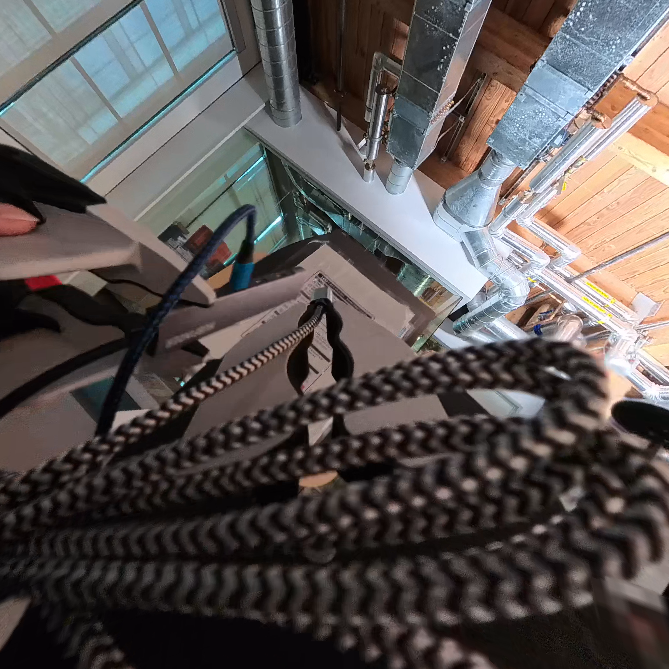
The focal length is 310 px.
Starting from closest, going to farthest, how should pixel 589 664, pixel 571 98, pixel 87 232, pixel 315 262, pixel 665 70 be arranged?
pixel 589 664
pixel 87 232
pixel 315 262
pixel 571 98
pixel 665 70

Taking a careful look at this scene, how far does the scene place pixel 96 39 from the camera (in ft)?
7.00

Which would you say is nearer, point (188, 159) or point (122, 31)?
point (122, 31)

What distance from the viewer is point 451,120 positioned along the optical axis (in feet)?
8.87

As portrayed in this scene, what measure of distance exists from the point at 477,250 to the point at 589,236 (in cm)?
97.4

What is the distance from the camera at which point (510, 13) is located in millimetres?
1968

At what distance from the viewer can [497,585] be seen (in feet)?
0.15

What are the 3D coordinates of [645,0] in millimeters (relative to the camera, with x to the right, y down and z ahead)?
(1175, -1276, 1186)

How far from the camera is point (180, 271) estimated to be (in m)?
0.12

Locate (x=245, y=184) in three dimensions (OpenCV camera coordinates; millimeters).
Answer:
(-1319, -2211, 4455)

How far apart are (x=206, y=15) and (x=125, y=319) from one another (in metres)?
3.84

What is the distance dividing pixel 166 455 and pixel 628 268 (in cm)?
375.3

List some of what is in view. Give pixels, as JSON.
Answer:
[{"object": "black-and-white braided cable", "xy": [274, 348]}]

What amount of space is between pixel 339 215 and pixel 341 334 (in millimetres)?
4121

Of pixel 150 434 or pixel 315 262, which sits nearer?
pixel 150 434

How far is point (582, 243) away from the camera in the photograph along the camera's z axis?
2.88 m

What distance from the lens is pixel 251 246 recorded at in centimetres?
14.1

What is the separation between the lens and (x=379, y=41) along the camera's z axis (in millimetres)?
2645
